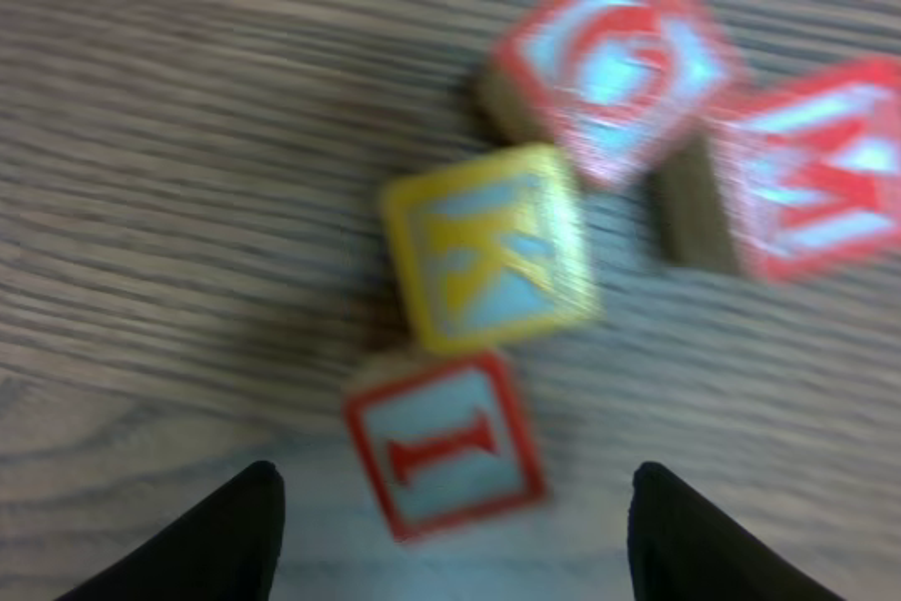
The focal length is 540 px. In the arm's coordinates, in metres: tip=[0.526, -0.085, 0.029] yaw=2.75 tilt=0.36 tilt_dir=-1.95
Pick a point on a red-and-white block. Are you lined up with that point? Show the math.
Red-and-white block: pixel (437, 419)
Going straight down, the gripper lands at: (443, 493)
Gap right in the image ≈ -0.001 m
Gap up in the image ≈ 0.013 m
Image right, in the arm's axes = (cos(yaw), sin(yaw)) = (cos(2.75), sin(2.75)) = (-0.924, 0.382)
Image up, in the arm's axes = (-sin(yaw), cos(yaw)) = (-0.382, -0.924)
Move = gap right · image right + gap up · image up = -0.001 · (-0.924, 0.382) + 0.013 · (-0.382, -0.924) = (-0.004, -0.012) m
Target = tip + move = (0.526, -0.085) + (-0.004, -0.012) = (0.522, -0.097) m
Length of the move = √((-0.004)² + (-0.012)²) = 0.013 m
Lined up (within 0.02 m)? 0.013 < 0.02, so yes
